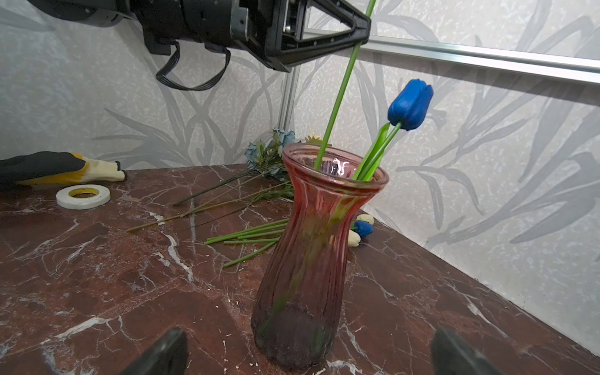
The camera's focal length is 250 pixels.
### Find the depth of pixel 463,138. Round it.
Its depth is about 0.54 m.

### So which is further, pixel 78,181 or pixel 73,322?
pixel 78,181

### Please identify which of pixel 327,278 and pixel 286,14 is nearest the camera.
Pixel 286,14, by the look of it.

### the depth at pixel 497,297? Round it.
Maybe 0.47 m.

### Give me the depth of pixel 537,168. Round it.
Estimated at 0.46 m.

